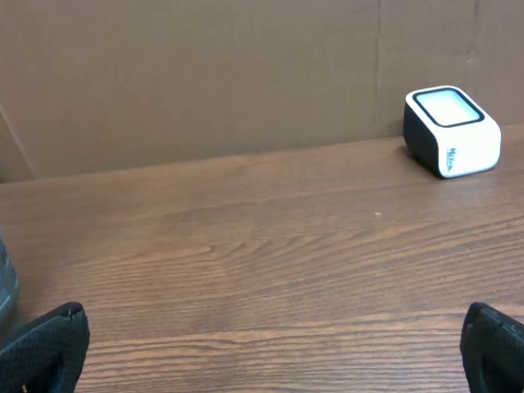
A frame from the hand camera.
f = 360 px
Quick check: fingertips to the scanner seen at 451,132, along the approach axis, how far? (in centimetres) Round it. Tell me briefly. Around 37 cm to go.
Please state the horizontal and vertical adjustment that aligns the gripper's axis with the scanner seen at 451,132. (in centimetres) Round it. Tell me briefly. It's 23 cm right and 5 cm down.
